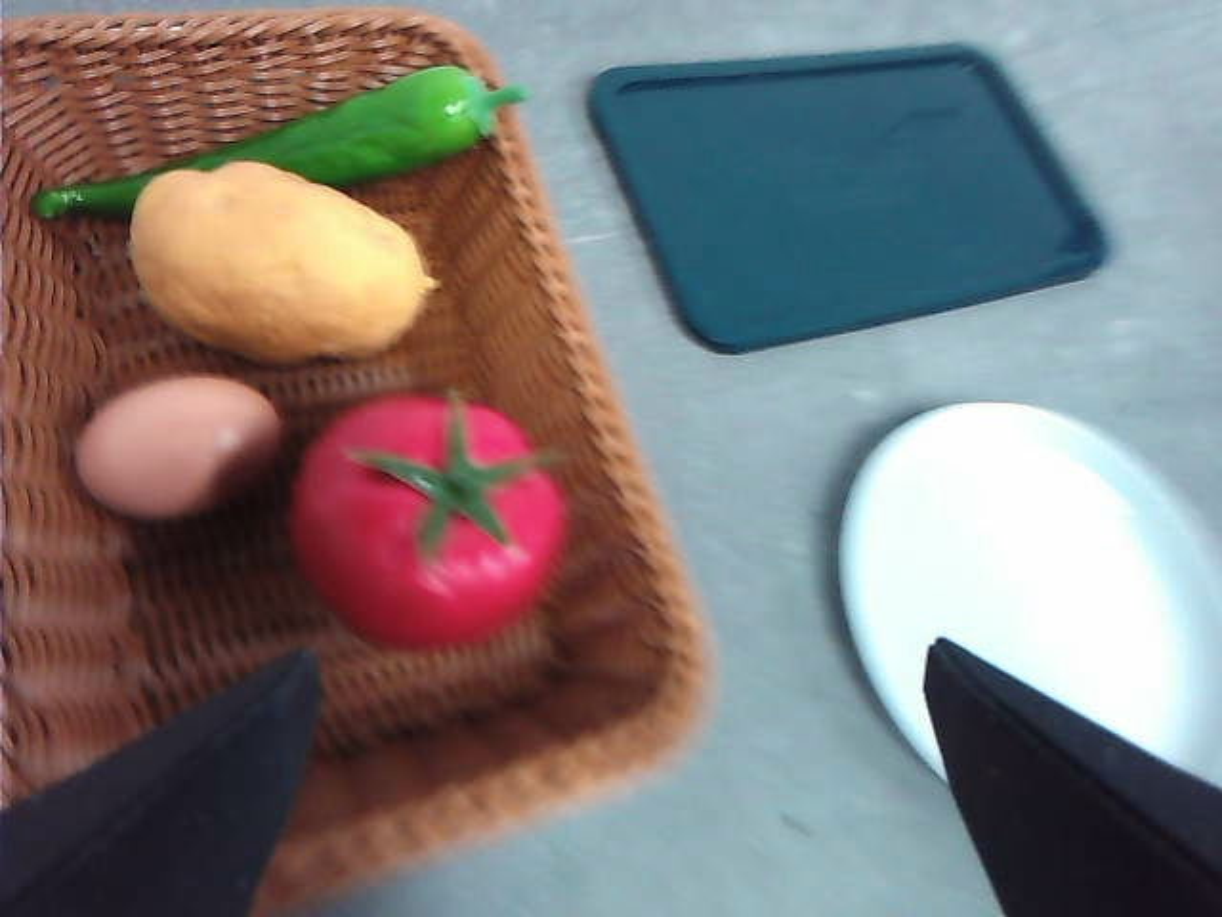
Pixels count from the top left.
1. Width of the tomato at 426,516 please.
My estimate is 8.0cm.
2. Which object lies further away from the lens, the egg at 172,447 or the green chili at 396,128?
The more distant is the green chili.
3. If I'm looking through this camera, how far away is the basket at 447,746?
The basket at 447,746 sits about 27.3cm away.
